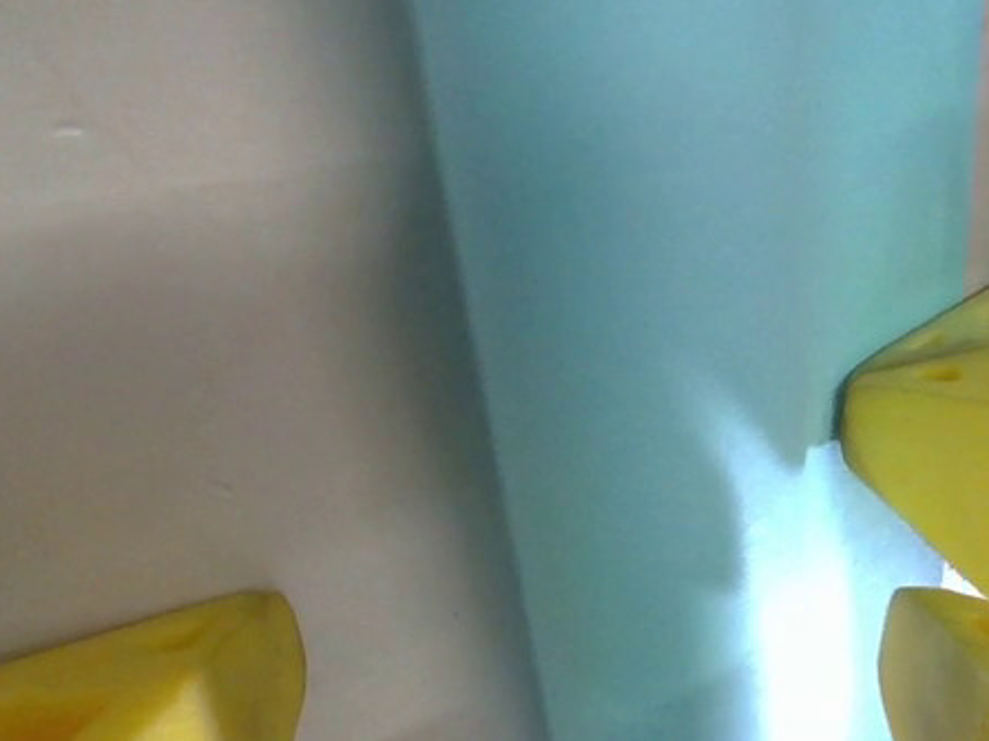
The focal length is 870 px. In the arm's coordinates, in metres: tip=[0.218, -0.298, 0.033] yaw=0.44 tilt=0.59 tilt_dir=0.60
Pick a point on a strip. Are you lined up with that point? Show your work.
Strip: pixel (684, 180)
Spot straight below the gripper: (511, 554)
Gap right in the image ≈ 0.024 m
Gap up in the image ≈ 0.044 m
Image right, in the arm's axes = (cos(yaw), sin(yaw)) = (cos(0.44), sin(0.44)) = (0.905, 0.426)
Image up, in the arm's axes = (-sin(yaw), cos(yaw)) = (-0.426, 0.905)
Move = gap right * image right + gap up * image up = 0.024 * (0.905, 0.426) + 0.044 * (-0.426, 0.905) = (0.003, 0.050) m
New position = tip + move = (0.218, -0.298) + (0.003, 0.050) = (0.221, -0.248) m
Distance to move = sqrt(0.003^2 + 0.050^2) = 0.050 m
Lined up (within 0.02 m)? 0.050 >= 0.02, so no
